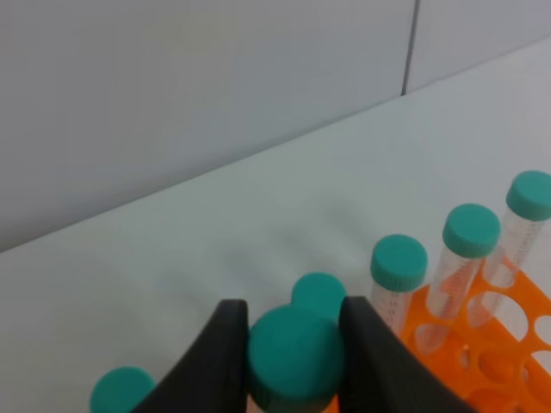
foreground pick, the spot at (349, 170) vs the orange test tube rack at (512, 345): The orange test tube rack at (512, 345)
